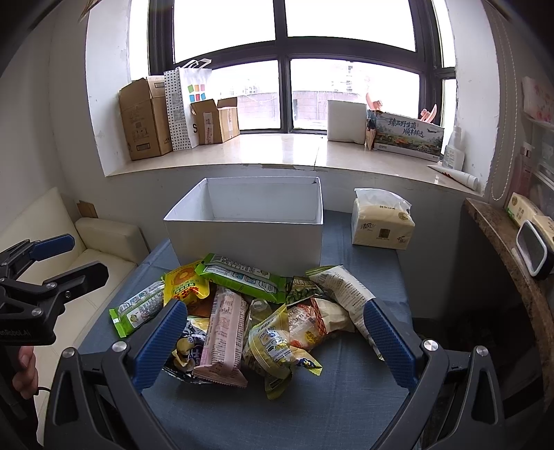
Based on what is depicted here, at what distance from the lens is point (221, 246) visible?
1.206 feet

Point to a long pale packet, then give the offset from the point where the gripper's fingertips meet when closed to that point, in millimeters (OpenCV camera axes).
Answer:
(346, 287), offset (107, 34, 168)

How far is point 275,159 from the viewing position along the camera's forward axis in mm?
581

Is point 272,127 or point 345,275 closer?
point 345,275

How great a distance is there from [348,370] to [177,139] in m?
1.013

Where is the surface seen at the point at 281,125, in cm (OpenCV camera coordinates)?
(4.2, -57.9, 96.8)

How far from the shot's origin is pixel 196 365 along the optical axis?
0.233 metres

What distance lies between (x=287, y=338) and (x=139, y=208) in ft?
2.733

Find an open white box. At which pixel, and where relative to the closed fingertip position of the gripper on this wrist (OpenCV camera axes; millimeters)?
[247,239], offset (-44, -38, 220)

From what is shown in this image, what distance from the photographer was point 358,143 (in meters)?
0.760

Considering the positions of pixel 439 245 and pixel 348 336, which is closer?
pixel 348 336

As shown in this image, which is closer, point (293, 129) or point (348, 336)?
point (348, 336)

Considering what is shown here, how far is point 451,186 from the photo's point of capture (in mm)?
438

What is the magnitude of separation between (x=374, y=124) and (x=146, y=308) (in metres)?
0.884

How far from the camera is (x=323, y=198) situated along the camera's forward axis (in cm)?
56.4

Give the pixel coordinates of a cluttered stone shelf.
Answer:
[501,242]

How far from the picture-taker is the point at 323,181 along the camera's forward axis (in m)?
0.534

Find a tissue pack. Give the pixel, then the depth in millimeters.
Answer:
(381, 222), 403 millimeters

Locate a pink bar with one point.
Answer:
(222,340)

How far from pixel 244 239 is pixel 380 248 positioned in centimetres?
30.5

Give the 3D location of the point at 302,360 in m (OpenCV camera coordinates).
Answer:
(0.032, 0.132, 0.204)

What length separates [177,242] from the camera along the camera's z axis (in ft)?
1.252
